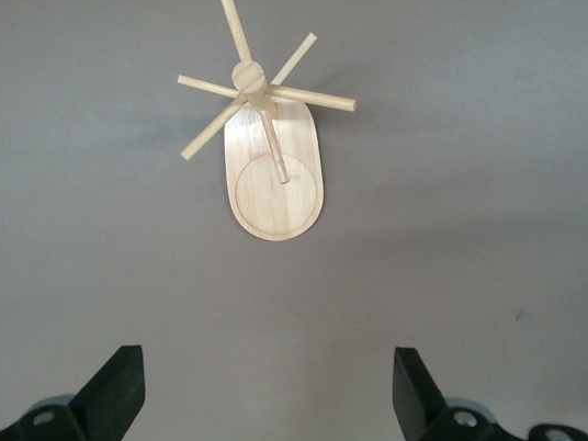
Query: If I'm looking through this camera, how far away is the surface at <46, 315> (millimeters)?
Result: 651 mm
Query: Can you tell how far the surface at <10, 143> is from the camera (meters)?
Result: 0.608 m
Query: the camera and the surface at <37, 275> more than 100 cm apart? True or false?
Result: False
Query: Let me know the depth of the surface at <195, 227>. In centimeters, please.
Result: 63.3 cm
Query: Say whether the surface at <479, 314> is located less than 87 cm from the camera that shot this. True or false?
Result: True
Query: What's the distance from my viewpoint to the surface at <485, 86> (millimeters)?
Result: 605 mm
